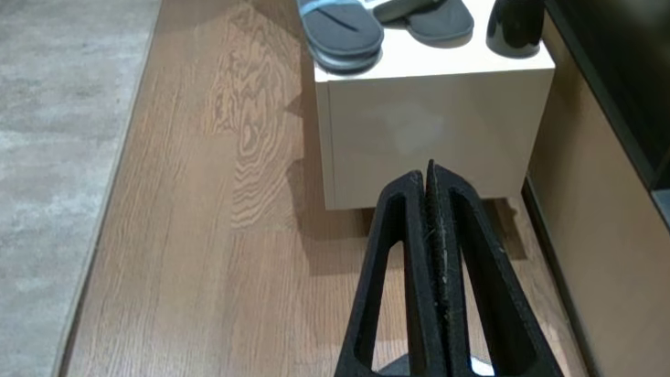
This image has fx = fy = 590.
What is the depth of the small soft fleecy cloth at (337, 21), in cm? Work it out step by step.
Physical span ≈ 11.2 cm
Edges: (305, 32), (370, 11)
Span in the image = √((370 - 305)² + (32 - 11)²) = 68 px
Depth = focal length · physical span / span in the image = 590 · 11.2 / 68 = 97.2 cm
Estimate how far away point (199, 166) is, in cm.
132.5
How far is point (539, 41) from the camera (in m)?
0.951
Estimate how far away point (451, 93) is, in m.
0.946
